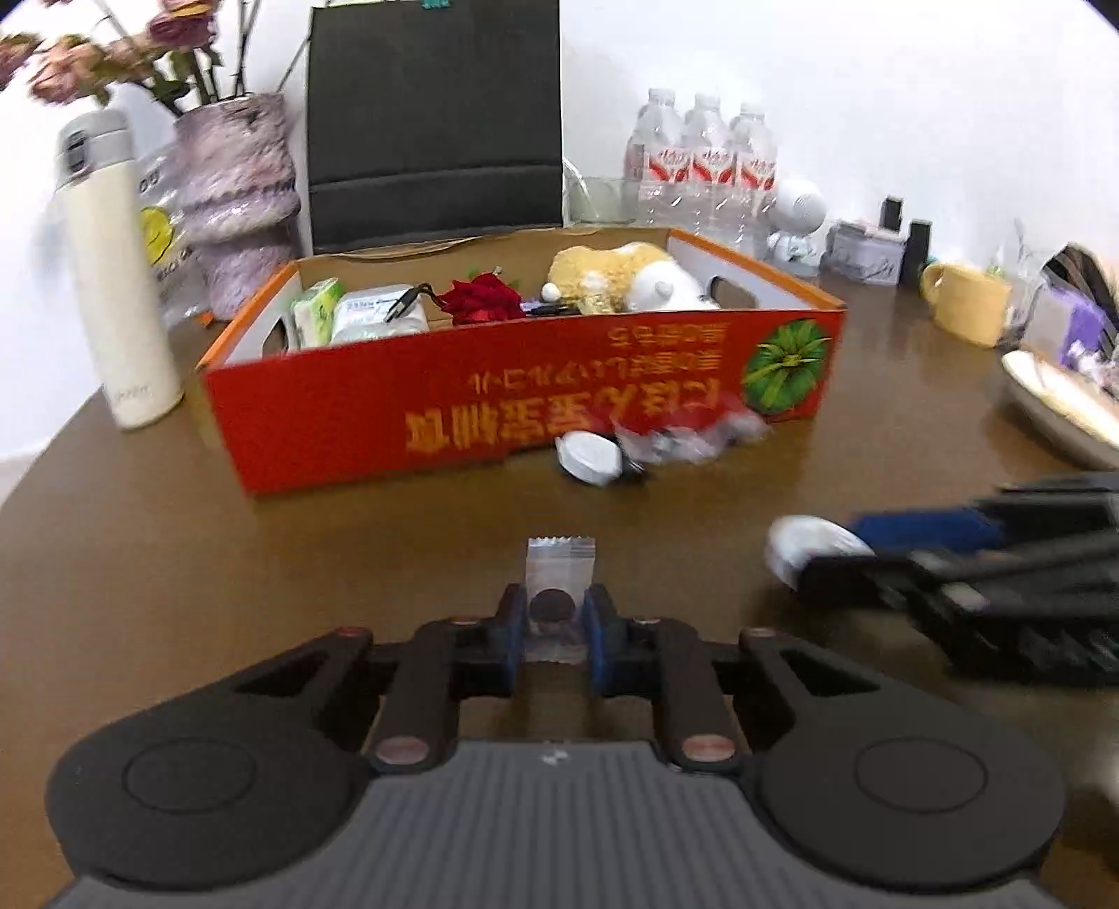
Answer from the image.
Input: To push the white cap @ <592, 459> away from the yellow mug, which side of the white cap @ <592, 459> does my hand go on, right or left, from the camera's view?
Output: Right
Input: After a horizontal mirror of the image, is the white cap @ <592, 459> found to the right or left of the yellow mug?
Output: Right
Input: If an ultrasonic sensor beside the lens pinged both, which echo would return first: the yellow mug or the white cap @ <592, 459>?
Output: The white cap
